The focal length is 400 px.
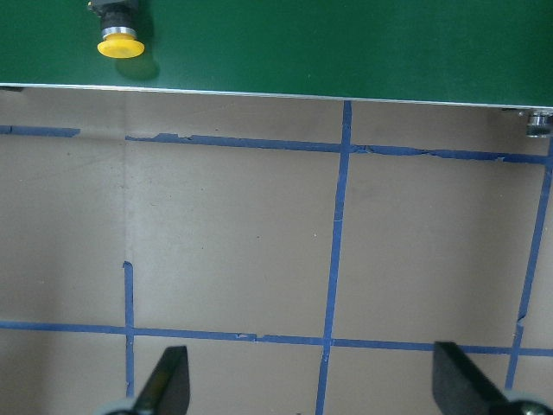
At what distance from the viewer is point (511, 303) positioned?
49.0 centimetres

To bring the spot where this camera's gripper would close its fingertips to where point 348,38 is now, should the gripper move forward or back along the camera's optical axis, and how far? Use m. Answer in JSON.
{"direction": "forward", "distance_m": 0.208}

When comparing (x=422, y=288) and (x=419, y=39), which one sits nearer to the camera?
(x=419, y=39)

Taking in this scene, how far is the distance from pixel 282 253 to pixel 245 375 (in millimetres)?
167

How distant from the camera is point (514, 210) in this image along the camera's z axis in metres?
0.47

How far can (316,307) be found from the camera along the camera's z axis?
491 millimetres

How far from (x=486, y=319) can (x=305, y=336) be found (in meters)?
0.23

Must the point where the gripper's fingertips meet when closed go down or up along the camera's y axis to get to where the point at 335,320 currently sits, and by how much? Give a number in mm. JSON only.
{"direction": "down", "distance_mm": 81}

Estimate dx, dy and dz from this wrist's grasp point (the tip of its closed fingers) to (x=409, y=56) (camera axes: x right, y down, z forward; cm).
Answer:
(10.9, -19.7, 21.0)

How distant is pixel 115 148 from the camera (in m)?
0.46

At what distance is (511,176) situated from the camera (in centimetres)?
46.2

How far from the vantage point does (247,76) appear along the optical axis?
0.37m

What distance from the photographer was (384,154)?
45.7cm

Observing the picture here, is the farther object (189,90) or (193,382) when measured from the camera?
(193,382)

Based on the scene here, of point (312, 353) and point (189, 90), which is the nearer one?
point (189, 90)

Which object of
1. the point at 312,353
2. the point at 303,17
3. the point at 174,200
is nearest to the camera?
the point at 303,17

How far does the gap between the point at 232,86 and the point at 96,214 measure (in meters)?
0.23

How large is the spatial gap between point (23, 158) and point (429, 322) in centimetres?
51.7

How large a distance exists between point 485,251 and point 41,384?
1.895 ft

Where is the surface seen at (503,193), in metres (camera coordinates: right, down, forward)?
(0.261, -0.017, 0.465)

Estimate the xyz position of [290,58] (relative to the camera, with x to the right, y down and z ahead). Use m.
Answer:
(0.011, -0.137, 0.370)

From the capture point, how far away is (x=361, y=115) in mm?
449

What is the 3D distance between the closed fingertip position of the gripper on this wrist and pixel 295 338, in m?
0.35

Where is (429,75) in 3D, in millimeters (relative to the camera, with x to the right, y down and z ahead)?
(140, -122, 373)

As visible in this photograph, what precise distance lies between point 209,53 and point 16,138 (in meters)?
0.26

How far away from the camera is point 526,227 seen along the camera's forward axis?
47.3 centimetres

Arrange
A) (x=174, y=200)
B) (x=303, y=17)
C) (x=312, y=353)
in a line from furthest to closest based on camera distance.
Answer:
(x=312, y=353), (x=174, y=200), (x=303, y=17)
